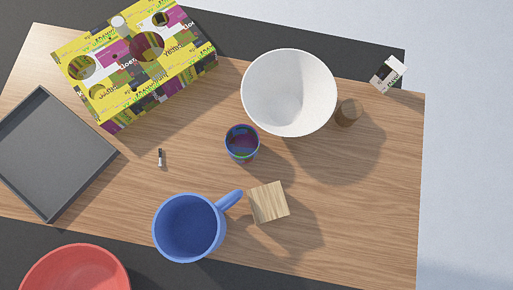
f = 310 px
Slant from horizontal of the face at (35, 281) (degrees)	67
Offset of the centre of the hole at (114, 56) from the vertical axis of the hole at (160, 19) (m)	0.086
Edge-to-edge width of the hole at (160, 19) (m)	0.026
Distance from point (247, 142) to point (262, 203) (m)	0.101
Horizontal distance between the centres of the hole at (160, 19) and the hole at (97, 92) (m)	0.140
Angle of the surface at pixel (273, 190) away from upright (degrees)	90
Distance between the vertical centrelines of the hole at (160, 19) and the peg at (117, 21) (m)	0.055
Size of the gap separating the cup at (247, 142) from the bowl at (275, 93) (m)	0.009
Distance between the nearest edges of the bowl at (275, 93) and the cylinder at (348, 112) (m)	0.024
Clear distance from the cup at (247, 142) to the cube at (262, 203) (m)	0.041
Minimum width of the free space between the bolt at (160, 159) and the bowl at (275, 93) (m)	0.138
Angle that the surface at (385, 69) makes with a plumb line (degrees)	0
